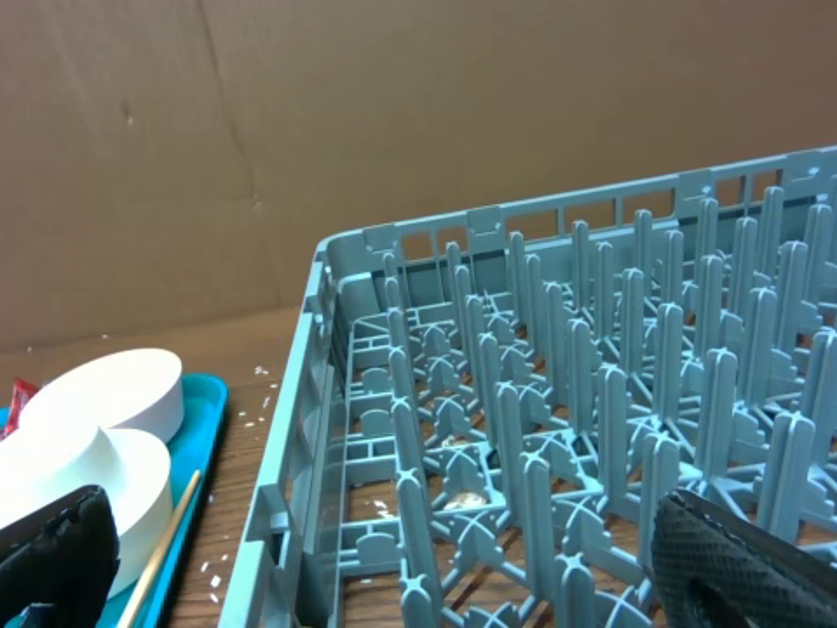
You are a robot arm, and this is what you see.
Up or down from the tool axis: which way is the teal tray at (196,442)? It's down in the gripper's frame.
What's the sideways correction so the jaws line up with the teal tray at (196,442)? 142 mm left, roughly.
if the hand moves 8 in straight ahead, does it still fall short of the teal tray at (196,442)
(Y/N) Y
